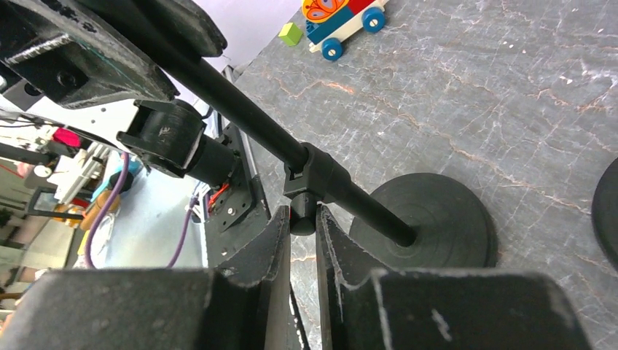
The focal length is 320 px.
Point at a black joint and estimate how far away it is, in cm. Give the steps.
Location: (303, 207)
Endpoints: (302, 234), (305, 192)
Size in pixels = sqrt((305 - 302)^2 + (234 - 192)^2) = 42 px
Physical size ≈ 1.9 cm
Distance from the camera = focal length * physical size / size in pixels = 320 * 1.9 / 42 = 14.5 cm
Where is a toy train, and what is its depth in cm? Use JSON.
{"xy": [337, 17], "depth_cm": 38.9}
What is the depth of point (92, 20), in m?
0.09
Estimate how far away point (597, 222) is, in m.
0.17
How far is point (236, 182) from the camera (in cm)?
44.5
